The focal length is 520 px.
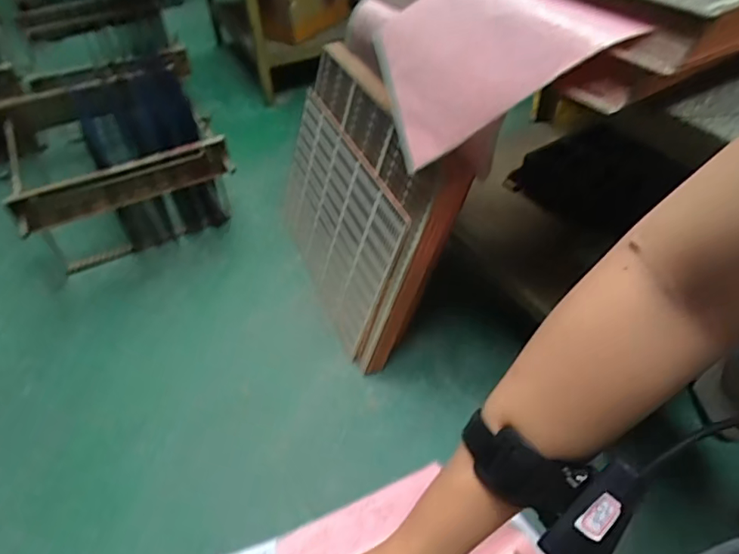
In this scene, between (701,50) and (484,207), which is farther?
(484,207)

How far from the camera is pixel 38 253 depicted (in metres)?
1.132

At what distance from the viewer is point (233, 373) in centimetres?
90.2

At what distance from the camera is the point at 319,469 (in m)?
0.806

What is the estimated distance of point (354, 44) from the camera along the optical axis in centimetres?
83.1

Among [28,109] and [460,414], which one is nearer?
[460,414]

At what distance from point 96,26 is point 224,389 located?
1134 mm

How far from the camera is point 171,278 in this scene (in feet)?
3.388

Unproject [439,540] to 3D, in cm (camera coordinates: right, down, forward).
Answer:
(4.3, 16.1, 31.7)

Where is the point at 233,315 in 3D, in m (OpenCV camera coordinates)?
(-0.255, 0.071, 0.973)

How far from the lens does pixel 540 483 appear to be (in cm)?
30.0

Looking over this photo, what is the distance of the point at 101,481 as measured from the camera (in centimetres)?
78.2

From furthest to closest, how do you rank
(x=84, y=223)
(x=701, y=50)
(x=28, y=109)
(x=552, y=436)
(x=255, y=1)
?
(x=255, y=1) > (x=28, y=109) > (x=84, y=223) > (x=701, y=50) > (x=552, y=436)

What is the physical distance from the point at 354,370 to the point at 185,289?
381 millimetres

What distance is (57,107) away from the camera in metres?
1.155

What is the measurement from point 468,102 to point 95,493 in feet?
2.482

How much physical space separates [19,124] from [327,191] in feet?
2.582

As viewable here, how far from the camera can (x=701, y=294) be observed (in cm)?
25.7

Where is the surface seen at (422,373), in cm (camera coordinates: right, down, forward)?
(8.7, 15.9, 85.8)

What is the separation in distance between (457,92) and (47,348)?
33.70 inches

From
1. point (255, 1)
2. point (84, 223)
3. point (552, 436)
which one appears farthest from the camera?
point (255, 1)

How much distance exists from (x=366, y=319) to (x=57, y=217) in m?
0.635

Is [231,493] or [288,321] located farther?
[288,321]
